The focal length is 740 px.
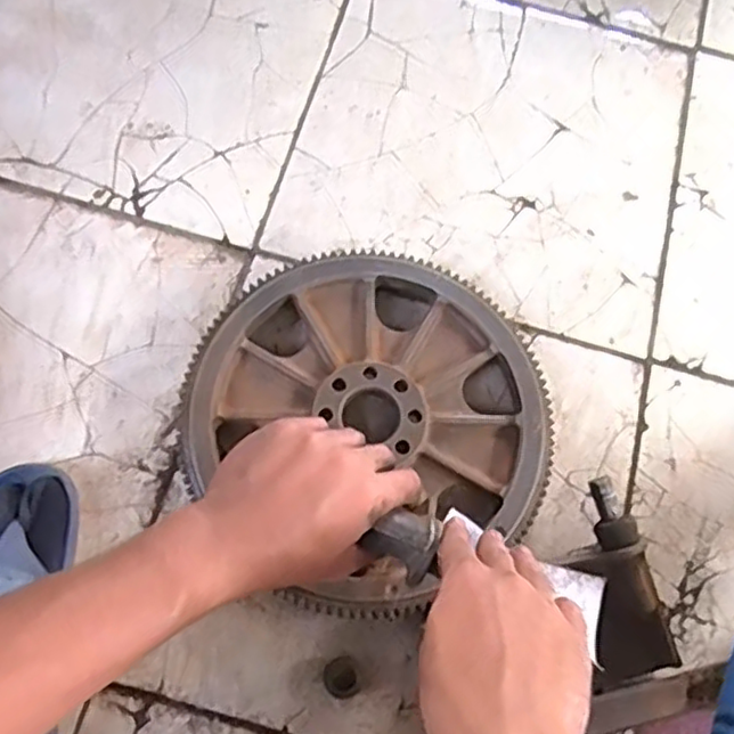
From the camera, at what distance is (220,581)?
347 mm

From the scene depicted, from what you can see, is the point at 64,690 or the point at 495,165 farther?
the point at 495,165

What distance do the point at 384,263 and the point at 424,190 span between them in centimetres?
12.5

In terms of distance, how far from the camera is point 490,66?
2.689ft

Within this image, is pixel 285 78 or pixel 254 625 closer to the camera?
pixel 254 625

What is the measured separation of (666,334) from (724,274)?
94 millimetres

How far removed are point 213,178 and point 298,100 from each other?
0.423 feet

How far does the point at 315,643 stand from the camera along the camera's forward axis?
61.1 centimetres

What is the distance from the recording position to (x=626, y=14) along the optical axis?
0.853 m

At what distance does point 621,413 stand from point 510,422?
130 mm

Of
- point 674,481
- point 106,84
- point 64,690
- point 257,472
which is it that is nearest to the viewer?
point 64,690

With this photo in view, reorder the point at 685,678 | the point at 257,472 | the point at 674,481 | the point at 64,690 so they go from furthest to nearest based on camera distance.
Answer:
the point at 674,481
the point at 685,678
the point at 257,472
the point at 64,690

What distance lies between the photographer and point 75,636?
0.957ft

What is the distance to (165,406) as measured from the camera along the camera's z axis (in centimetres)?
67.5

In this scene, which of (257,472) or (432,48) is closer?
(257,472)

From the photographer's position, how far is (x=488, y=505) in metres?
0.630

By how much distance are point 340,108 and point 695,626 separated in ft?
2.010

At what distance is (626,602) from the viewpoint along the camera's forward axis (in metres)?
0.609

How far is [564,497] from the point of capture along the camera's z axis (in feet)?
2.207

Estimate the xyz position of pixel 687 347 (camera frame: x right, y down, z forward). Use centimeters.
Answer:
(31.5, -2.0, 72.5)

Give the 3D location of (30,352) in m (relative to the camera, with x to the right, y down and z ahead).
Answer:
(-0.308, -0.013, 0.675)

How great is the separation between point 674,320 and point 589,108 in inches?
10.05

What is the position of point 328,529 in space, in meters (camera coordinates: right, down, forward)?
(-0.020, 0.085, 0.384)
